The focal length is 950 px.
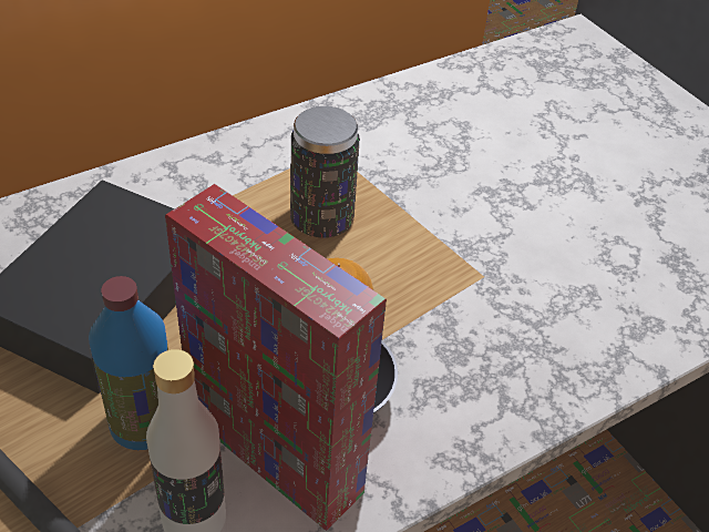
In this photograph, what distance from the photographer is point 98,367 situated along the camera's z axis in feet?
2.83

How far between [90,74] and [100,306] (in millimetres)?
563

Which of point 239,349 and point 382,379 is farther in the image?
point 382,379

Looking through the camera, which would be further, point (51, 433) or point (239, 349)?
point (51, 433)

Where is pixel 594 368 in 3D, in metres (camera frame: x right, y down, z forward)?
(0.265, 0.113, 1.043)

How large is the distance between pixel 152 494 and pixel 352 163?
0.43 meters

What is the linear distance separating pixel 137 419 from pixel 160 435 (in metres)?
0.14

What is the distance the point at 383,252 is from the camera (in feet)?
3.78

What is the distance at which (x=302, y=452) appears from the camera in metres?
0.83

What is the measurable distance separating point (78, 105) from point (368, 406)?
0.86 metres

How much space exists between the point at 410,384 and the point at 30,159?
77.8 cm

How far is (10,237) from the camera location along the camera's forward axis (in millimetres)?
1135

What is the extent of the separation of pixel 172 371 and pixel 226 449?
0.808 ft

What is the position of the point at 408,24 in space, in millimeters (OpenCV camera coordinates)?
(98, -437, 1717)

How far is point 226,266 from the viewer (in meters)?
0.74

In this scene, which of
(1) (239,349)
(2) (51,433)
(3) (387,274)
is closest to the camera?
(1) (239,349)

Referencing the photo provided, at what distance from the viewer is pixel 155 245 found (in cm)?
105.6

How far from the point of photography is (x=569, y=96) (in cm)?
139.8

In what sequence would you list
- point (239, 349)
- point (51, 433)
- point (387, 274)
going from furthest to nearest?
point (387, 274) → point (51, 433) → point (239, 349)

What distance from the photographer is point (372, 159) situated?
1274 mm

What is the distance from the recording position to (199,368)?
886mm

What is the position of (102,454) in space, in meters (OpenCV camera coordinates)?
(-0.249, 0.186, 0.934)

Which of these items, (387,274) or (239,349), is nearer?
(239,349)
